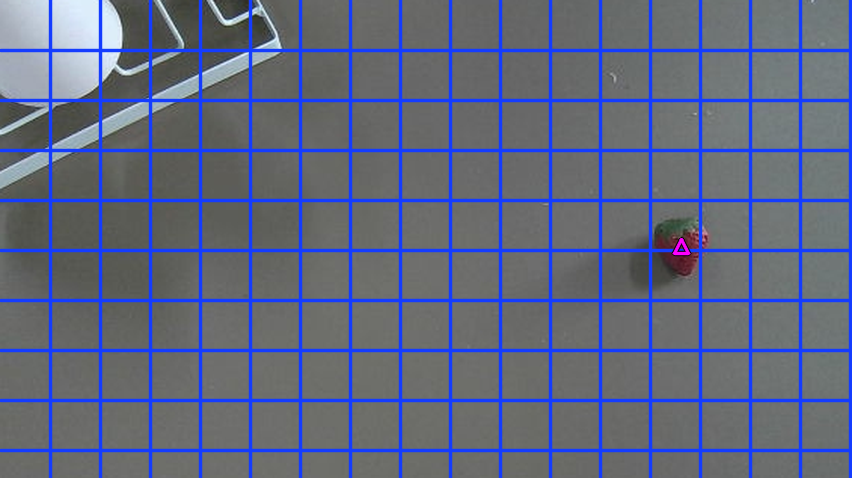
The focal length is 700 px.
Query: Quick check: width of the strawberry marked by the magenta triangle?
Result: 3.3 cm
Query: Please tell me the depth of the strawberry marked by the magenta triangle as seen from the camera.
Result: 43.2 cm
